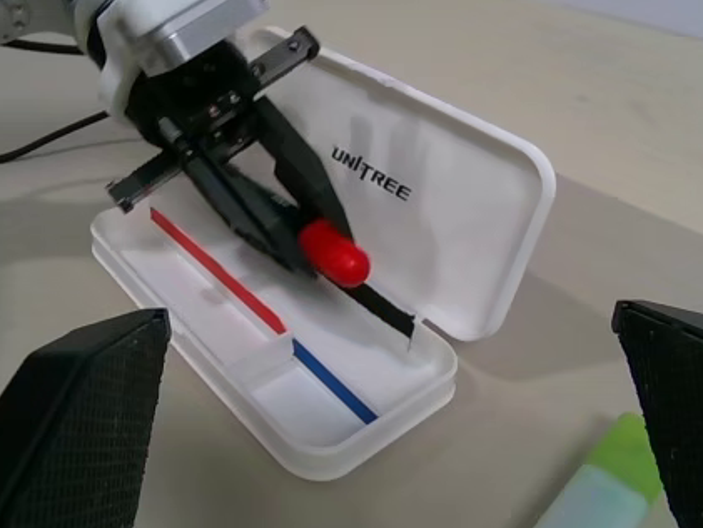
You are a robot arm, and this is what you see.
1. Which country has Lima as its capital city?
Peru
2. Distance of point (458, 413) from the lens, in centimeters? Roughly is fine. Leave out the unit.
27
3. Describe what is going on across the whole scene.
A robot arm with a black gripper is holding a red-tipped object over an open white case on a pale tabletop. The case has coloured strips inside and UNITREE printed in its lid. Black gripper fingers show at the left and right edges, and a green and whitish object lies at the lower right.
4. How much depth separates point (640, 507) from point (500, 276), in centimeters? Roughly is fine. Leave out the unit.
4
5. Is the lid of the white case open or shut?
Open
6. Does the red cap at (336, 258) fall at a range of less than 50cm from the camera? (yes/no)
Yes
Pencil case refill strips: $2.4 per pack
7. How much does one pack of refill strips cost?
$2.4
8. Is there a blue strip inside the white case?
Yes, there is.
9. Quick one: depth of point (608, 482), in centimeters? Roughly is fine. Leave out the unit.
23
